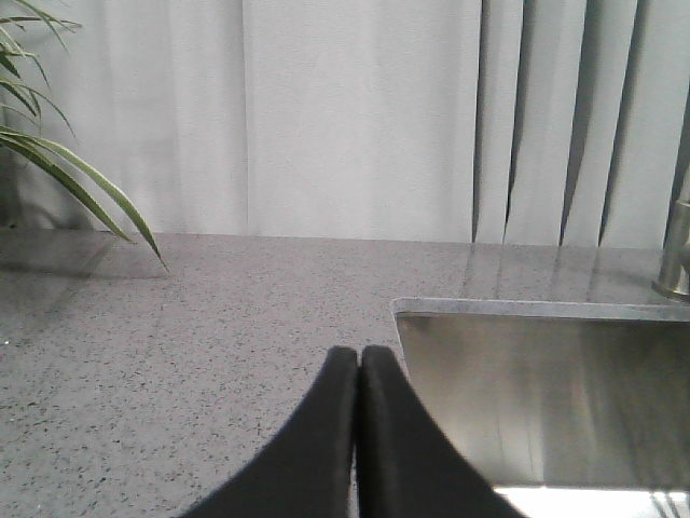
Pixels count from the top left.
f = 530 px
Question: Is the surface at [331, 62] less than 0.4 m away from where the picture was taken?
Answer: no

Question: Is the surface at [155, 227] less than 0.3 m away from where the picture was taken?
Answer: no

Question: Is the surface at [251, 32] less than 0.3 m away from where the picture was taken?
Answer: no

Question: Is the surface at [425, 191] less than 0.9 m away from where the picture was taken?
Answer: yes

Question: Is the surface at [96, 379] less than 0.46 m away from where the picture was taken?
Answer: yes

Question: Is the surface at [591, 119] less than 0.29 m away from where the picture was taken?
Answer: no

